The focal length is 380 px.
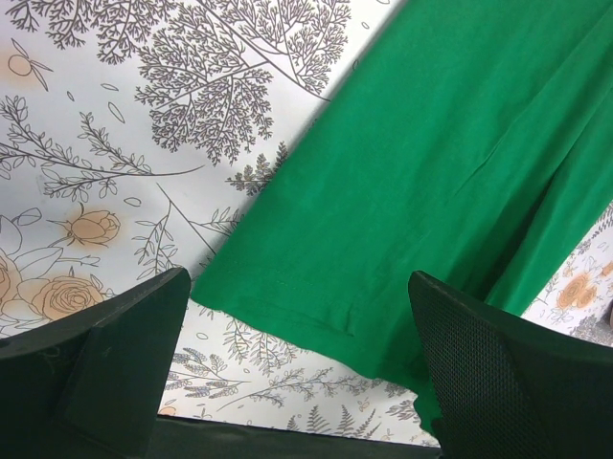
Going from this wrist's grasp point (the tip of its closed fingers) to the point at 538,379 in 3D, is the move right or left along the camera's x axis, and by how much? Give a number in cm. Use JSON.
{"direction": "right", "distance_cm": 4.5}

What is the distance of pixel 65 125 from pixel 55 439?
0.12 meters

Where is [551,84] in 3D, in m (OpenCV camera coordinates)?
(0.162, -0.095, 0.238)

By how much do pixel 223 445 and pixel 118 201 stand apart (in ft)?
0.67

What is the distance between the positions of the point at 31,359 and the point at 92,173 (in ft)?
0.36

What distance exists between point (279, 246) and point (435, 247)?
0.391 ft

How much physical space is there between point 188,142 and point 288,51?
0.06m

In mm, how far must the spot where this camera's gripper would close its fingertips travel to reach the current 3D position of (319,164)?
68

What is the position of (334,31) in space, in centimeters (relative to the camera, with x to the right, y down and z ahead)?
(1.6, -9.2, 17.0)

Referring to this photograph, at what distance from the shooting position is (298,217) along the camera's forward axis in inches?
7.93

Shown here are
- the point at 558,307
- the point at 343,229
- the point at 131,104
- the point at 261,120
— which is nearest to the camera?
the point at 131,104

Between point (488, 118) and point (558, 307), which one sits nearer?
point (488, 118)

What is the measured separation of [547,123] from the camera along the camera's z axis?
0.25 m

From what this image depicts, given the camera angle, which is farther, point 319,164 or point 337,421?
point 337,421

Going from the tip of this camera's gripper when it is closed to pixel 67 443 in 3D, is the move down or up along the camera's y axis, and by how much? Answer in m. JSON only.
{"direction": "down", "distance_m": 0.025}

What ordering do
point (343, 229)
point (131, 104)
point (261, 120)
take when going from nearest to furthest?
point (131, 104) → point (261, 120) → point (343, 229)

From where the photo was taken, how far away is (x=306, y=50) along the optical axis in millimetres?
169

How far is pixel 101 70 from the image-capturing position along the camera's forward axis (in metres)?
0.14

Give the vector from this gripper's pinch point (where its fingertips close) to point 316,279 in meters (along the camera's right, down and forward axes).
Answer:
(0.012, 0.011, 0.081)

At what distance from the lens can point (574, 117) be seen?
0.26 m

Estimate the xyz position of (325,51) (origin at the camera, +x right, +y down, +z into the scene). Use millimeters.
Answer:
(12, -84, 173)

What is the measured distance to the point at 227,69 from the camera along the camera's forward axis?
159 millimetres

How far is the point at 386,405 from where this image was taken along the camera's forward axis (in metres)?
0.34

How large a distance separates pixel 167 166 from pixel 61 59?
54 mm

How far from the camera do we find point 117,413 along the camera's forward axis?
0.309 ft

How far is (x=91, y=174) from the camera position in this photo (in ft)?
0.51
